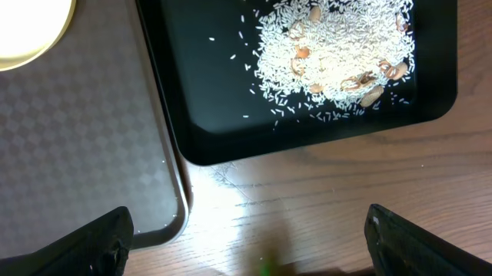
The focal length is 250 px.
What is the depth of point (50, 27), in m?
0.242
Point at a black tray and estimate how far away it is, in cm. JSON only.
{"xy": [207, 115], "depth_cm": 27.2}
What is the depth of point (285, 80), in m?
0.264
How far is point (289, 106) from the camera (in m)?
0.271
